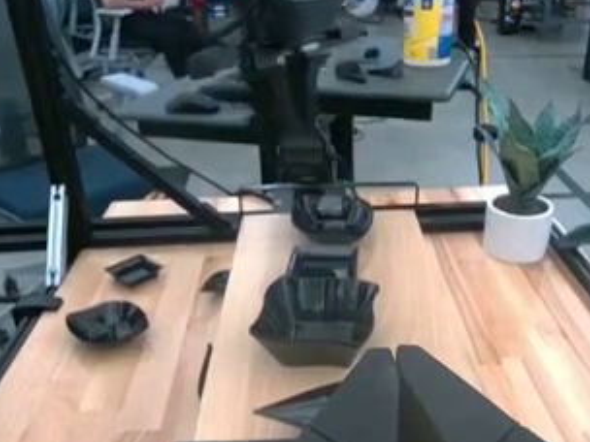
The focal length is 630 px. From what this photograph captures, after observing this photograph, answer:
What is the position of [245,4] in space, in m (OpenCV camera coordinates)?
(-0.044, -0.196, 0.593)

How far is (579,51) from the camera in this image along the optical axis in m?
5.861

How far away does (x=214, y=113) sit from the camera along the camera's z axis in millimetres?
1406

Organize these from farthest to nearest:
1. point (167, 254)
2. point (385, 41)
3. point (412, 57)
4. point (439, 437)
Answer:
point (385, 41)
point (412, 57)
point (167, 254)
point (439, 437)

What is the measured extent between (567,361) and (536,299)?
0.132m

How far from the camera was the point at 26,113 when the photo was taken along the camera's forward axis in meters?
2.075

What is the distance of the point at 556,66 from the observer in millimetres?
5420

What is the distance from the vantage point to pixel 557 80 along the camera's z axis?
16.649ft

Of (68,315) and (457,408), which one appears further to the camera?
(68,315)

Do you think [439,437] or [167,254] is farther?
[167,254]

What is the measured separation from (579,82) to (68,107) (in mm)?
4970

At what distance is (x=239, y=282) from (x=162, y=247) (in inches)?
16.63

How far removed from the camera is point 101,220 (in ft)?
3.474

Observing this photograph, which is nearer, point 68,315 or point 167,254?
point 68,315

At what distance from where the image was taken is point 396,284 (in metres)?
0.571

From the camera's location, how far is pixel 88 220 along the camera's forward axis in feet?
3.271

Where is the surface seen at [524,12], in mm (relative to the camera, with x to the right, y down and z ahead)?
(2184, -1970, 5951)

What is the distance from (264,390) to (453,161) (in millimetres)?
3089

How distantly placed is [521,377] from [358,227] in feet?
0.812

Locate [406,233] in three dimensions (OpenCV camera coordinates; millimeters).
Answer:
(119, 14, 660)

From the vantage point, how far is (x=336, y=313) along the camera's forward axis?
470 mm

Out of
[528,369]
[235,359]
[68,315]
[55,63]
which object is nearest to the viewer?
[235,359]

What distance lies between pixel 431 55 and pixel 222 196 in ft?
1.912
